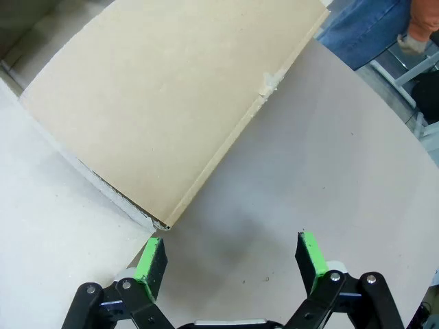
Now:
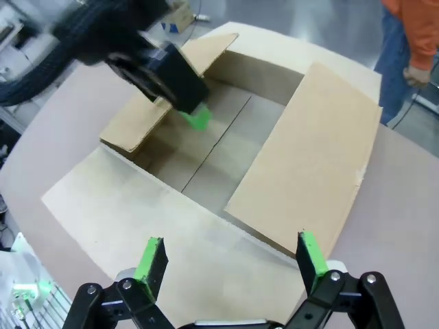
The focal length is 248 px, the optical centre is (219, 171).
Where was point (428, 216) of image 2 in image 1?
[370, 181]
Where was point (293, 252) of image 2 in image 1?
[117, 187]
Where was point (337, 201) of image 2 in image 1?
[218, 113]
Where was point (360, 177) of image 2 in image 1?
[270, 85]
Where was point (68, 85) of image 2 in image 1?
out of view
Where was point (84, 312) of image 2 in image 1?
on the gripper
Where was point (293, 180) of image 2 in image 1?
[140, 63]
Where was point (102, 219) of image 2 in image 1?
out of view
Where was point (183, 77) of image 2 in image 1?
out of view
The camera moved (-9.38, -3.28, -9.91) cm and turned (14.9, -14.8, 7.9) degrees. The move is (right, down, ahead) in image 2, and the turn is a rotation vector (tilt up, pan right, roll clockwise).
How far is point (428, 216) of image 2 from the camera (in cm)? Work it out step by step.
Match in image 1: (370, 181)
Lens distortion: too large to triangulate
Depth by eye: about 31.5 cm
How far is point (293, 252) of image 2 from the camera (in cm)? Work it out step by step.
Match in image 1: (117, 187)
Lens distortion: too large to triangulate
Depth by eye: about 23.4 cm
